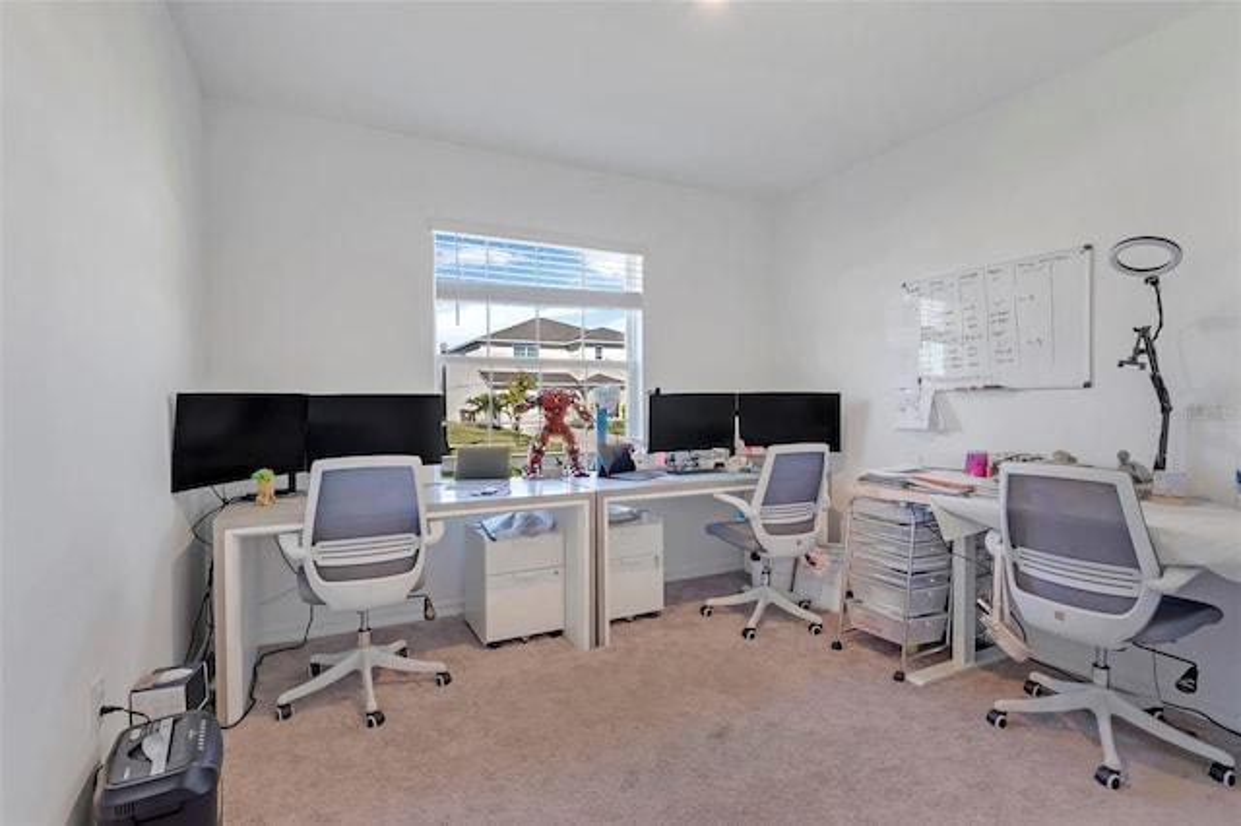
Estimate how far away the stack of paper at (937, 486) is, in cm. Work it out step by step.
Opposite edges: (908, 478), (972, 493)
Real span ≈ 29.8 cm
Apparent span = √((972 − 908)² + (493 − 478)²) = 66 px
Focal length ≈ 600 px
Depth = focal length × real span ÷ apparent span = 600 × 29.8 ÷ 66 = 270.9 cm
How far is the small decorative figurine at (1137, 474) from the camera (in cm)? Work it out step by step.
Opposite edges: (1118, 451), (1151, 495)
Real span ≈ 21.7 cm
Apparent span = √((1151 − 1118)² + (495 − 451)²) = 55 px
Depth = focal length × real span ÷ apparent span = 600 × 21.7 ÷ 55 = 236.7 cm
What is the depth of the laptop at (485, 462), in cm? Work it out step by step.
Opposite edges: (454, 462), (510, 461)
Real span ≈ 31.6 cm
Apparent span = √((510 − 454)² + (462 − 461)²) = 56 px
Depth = focal length × real span ÷ apparent span = 600 × 31.6 ÷ 56 = 338.6 cm
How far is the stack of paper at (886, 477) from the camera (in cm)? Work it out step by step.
Opposite edges: (858, 478), (909, 478)
Real span ≈ 25.4 cm
Apparent span = 909 − 858 = 51 px
Depth = focal length × real span ÷ apparent span = 600 × 25.4 ÷ 51 = 298.8 cm
